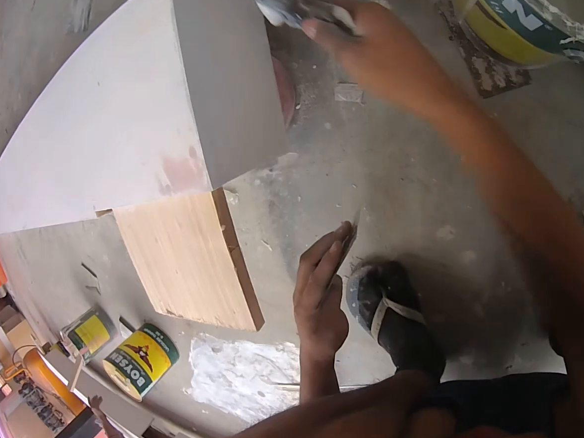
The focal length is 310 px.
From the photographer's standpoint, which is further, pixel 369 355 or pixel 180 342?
pixel 180 342

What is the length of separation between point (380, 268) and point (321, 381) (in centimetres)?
20.0

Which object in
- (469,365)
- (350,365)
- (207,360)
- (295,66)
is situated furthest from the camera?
(207,360)

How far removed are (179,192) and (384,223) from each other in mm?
298

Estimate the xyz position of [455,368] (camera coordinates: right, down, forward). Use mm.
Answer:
(299, 275, 455)

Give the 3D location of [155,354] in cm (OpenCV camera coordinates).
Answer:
(-40.1, 39.0, 76.1)

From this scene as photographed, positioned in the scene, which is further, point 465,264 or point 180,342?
point 180,342

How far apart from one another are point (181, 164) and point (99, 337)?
1099 mm

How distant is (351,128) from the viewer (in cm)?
40.1

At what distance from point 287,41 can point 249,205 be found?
26.8cm

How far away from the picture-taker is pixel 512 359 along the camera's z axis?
0.415 metres

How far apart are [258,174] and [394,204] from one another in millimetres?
216

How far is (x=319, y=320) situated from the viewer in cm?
30.6

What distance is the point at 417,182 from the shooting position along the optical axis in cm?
38.9

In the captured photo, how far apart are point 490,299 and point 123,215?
0.537m

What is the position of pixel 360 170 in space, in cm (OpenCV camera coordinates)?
(9.5, -6.8, 41.6)

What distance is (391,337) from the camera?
0.443 meters

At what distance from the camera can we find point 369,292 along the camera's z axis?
453 millimetres

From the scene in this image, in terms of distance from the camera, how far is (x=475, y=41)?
0.273 m

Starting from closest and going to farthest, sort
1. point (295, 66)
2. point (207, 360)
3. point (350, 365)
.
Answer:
point (295, 66) → point (350, 365) → point (207, 360)

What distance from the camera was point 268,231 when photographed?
0.521 metres

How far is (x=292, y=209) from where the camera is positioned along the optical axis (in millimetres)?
488

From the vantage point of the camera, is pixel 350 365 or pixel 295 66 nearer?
pixel 295 66
